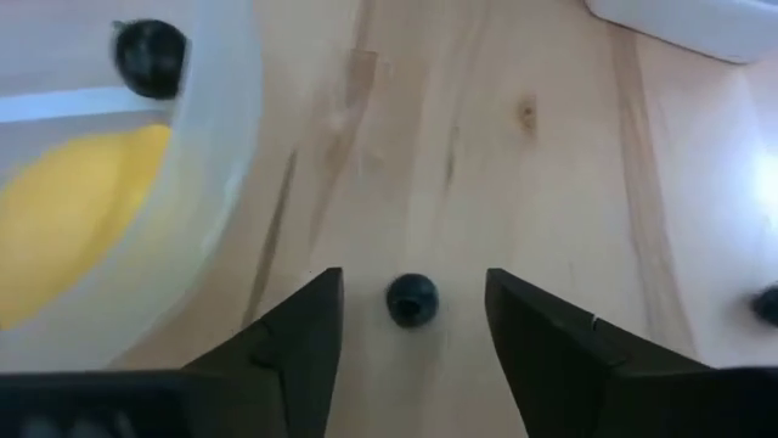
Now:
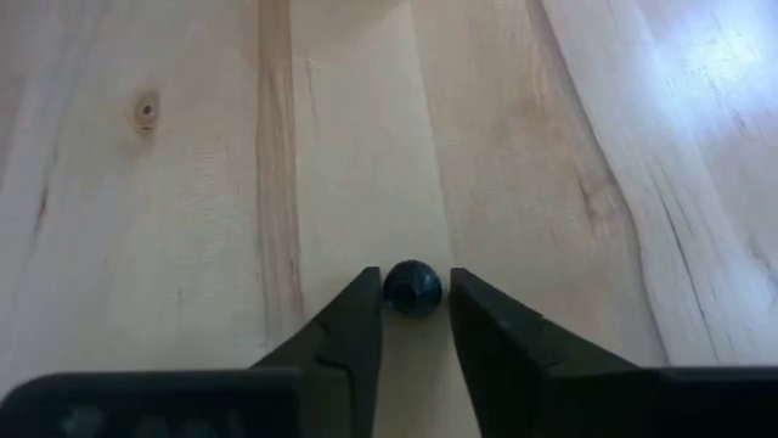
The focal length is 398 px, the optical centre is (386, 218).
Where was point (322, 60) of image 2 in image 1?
[671, 103]
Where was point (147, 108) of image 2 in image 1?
[528, 110]
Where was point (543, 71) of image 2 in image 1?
out of view
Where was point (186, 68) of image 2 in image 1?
[557, 85]
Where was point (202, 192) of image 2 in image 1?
[581, 189]
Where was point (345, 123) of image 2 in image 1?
[698, 159]
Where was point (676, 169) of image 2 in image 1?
out of view
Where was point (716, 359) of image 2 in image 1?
out of view
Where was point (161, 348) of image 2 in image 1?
hidden
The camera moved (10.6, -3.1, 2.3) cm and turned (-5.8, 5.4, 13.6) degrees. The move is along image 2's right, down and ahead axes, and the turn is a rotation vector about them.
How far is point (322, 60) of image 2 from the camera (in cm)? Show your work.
Match in image 1: (671, 103)
Lens distortion: small
With the camera's turn undone = (671, 103) rotated by (5.8, -5.4, -13.6) degrees = (590, 7)
Parallax in x = 590 − 322 = 268 px
Pixels from centre = 590 − 386 = 204 px
Depth = (focal length × move right − pixels from centre × move ahead) ÷ parallax = (398 × 10.6 − 204 × 2.3) ÷ 268 = (4218.8 − 469.2) ÷ 268 = 3749.6 ÷ 268 = 14.0 cm
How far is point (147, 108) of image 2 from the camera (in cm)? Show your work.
Match in image 1: (528, 110)
Lens distortion: small
With the camera's turn undone = (528, 110) rotated by (5.8, -5.4, -13.6) degrees = (458, 42)
Parallax in x = 458 − 147 = 311 px
Pixels from centre = 458 − 386 = 72 px
Depth = (focal length × move right − pixels from centre × move ahead) ÷ parallax = (398 × 10.6 − 72 × 2.3) ÷ 311 = (4218.8 − 165.6) ÷ 311 = 4053.2 ÷ 311 = 13.0 cm
